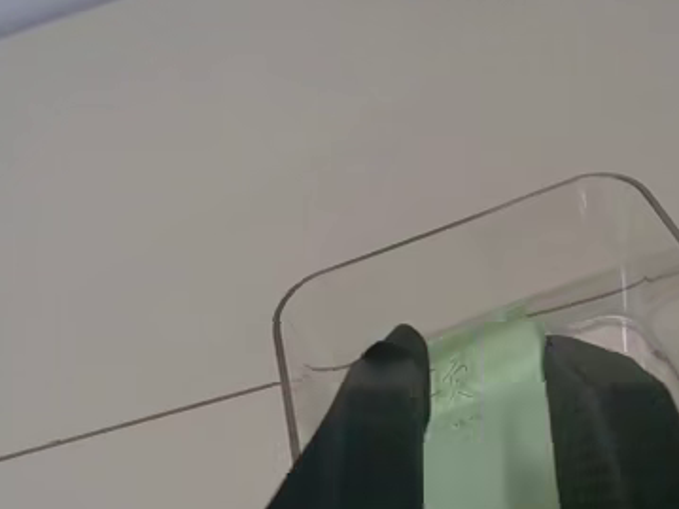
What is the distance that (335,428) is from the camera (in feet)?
0.241

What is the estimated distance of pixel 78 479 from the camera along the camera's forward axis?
10.05 inches

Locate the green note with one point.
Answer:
(481, 462)

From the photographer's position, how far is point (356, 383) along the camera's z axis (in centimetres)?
8.1

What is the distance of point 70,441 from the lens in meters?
0.270

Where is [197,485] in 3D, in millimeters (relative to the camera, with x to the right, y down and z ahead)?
(-44, 73, 235)

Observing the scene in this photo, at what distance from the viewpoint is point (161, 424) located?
0.851 feet

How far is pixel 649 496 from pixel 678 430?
0.42 inches

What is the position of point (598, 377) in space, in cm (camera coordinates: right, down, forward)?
(2.8, 1.3, 7.6)

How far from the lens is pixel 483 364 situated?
0.216 m

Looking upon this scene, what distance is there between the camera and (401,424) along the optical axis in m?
0.073

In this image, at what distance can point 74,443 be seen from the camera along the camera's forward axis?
268 millimetres

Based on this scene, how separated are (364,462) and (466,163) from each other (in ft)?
0.823
